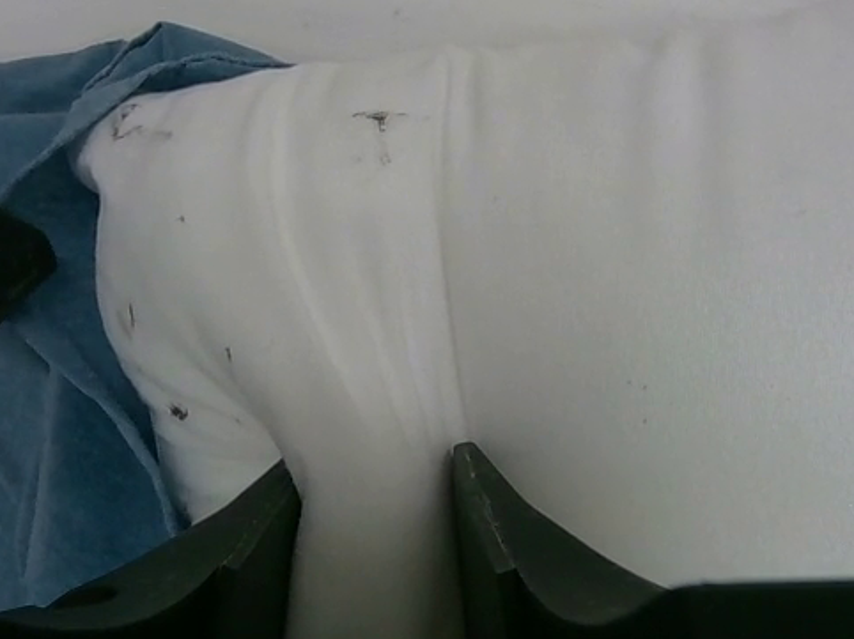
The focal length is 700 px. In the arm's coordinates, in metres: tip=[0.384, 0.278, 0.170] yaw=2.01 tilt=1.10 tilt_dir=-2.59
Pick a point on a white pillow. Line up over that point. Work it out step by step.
White pillow: pixel (665, 268)
Going straight down, the gripper lands at: (386, 460)
Offset right in the picture ≈ 0.065 m
Offset up in the picture ≈ 0.052 m
Picture right, in the arm's axes = (cos(yaw), sin(yaw)) = (cos(2.01), sin(2.01)) = (-0.425, 0.905)
Picture up, in the arm's axes = (-sin(yaw), cos(yaw)) = (-0.905, -0.425)
Move = offset right · picture right + offset up · picture up = 0.065 · (-0.425, 0.905) + 0.052 · (-0.905, -0.425) = (-0.075, 0.037) m
Goal = tip + move = (0.384, 0.278) + (-0.075, 0.037) = (0.309, 0.315) m
Length of the move = √((-0.075)² + 0.037²) = 0.084 m
Lined up already (within 0.02 m)? 0.084 ≥ 0.02, so no
